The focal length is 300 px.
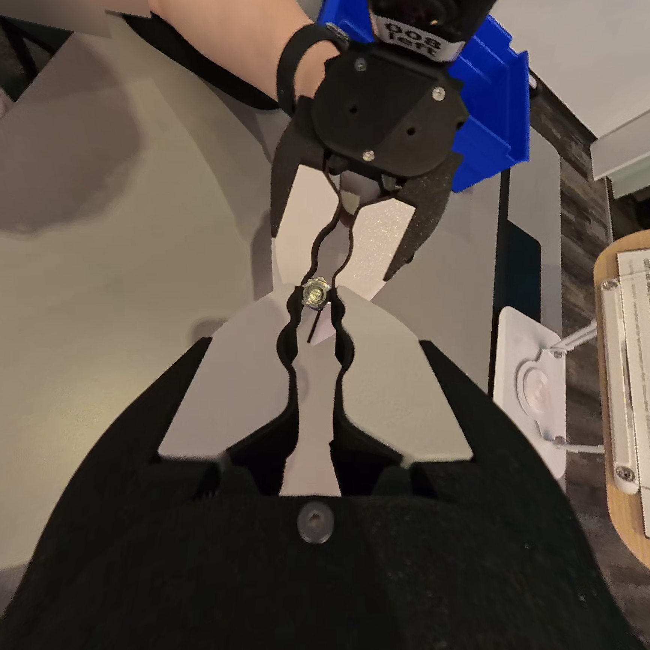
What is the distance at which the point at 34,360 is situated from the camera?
0.21m

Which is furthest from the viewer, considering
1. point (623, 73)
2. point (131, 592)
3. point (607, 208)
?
point (607, 208)

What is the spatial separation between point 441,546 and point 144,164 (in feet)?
1.12

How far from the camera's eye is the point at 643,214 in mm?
2937

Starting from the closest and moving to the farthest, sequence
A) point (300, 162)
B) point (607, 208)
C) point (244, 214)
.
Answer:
point (300, 162), point (244, 214), point (607, 208)

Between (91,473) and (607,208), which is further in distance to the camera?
(607,208)

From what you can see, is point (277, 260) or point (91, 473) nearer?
point (91, 473)

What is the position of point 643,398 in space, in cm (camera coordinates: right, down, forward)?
(30.5, 7.0, 30.2)

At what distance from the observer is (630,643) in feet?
0.14

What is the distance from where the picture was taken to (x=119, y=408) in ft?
0.77

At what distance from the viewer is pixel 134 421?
0.224ft

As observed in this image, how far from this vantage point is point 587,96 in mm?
2411

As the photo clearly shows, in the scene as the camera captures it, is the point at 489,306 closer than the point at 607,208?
Yes

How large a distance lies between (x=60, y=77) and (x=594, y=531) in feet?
8.44

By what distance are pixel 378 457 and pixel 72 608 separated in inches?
2.09

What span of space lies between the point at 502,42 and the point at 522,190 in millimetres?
237

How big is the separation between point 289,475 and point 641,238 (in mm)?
462

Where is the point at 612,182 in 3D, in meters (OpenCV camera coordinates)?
(2.600, -1.296, 2.760)

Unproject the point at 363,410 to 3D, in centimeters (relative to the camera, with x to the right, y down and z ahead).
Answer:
(0.9, 2.0, 7.3)

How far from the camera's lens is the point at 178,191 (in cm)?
28.0

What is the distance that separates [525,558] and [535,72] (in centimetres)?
344.6

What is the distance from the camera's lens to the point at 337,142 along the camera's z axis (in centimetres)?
14.8

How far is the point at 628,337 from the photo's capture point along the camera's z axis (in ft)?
1.06
